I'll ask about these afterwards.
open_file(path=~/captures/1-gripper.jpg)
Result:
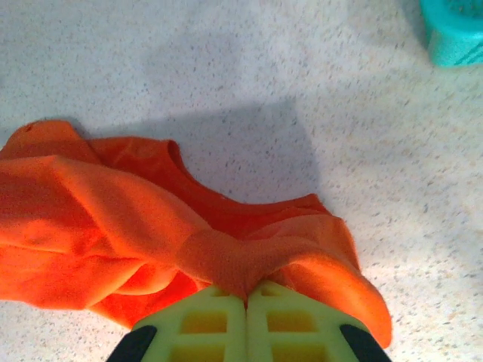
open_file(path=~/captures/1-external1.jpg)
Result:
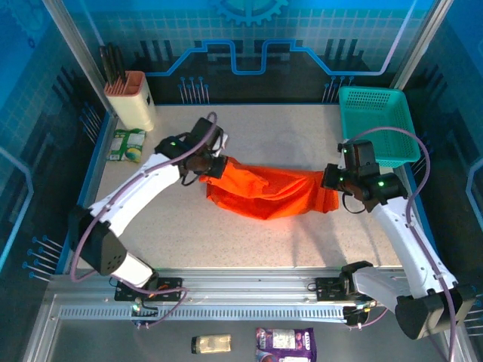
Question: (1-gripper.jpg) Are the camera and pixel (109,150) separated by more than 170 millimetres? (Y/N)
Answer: Y.

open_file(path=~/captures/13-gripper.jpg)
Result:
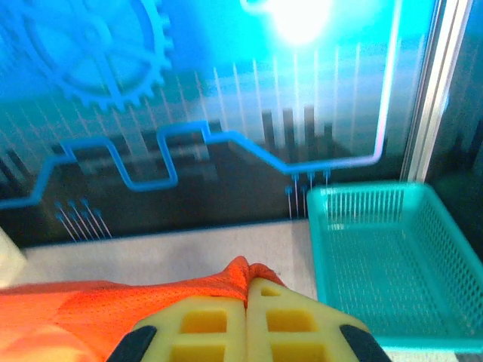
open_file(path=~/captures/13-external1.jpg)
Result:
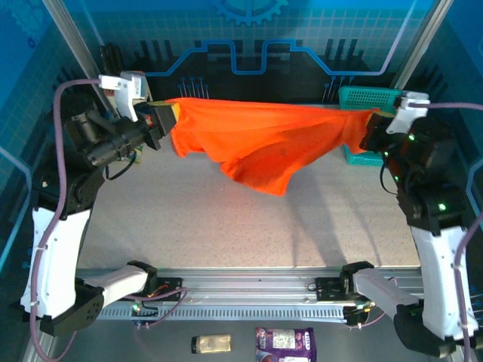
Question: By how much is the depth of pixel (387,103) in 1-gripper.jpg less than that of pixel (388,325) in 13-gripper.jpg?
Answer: 219 millimetres.

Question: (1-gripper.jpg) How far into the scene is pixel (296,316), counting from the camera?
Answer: Approx. 71 millimetres.

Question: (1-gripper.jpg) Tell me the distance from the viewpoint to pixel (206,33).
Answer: Approx. 376 millimetres.

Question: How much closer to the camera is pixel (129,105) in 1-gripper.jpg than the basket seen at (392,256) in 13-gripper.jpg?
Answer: 234 millimetres.

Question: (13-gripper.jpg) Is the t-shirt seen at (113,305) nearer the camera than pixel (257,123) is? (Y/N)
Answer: Y.

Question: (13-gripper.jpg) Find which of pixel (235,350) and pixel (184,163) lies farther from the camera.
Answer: Pixel (184,163).

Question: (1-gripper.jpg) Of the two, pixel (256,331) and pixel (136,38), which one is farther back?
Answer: Pixel (136,38).

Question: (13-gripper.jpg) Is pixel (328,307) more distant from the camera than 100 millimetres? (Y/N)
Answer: N.

